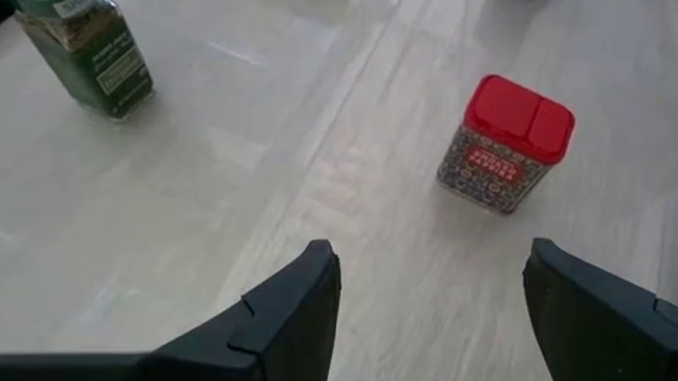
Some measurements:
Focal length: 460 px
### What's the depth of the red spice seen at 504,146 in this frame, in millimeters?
About 276mm from the camera.

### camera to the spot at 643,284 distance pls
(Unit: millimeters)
Approximately 306mm.

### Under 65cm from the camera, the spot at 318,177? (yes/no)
yes

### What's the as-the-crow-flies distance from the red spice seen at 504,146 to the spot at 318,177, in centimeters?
Estimated: 13.3cm.

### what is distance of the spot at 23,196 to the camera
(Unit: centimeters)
32.0cm.

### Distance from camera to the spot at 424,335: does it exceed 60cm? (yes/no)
no

